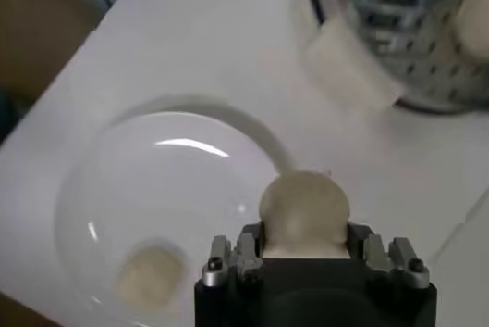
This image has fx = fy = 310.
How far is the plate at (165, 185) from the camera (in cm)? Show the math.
True span ≈ 31.8 cm
Edges: (92, 307), (214, 118)
Span in pixels = √((214 − 92)² + (307 − 118)²) = 225 px
Distance = focal length × true span ÷ span in pixels = 310 × 31.8 ÷ 225 = 43.8 cm
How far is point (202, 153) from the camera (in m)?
0.42
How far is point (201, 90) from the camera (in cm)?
41.7
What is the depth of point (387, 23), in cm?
29.9
